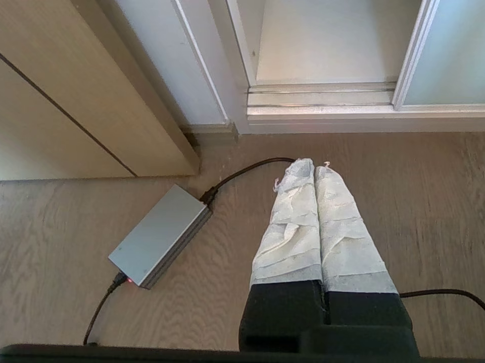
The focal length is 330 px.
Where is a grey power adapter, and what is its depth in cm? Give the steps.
Position in the image: (154, 242)
Edges: (126, 275), (195, 198)
Size in pixels = √((195 - 126)² + (275 - 198)²) = 103 px
Real size ≈ 20.5 cm
Distance from the camera = focal length × real size / size in pixels = 330 × 20.5 / 103 = 65.7 cm
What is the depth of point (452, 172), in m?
0.768
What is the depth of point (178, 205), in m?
0.717
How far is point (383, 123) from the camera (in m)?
0.802
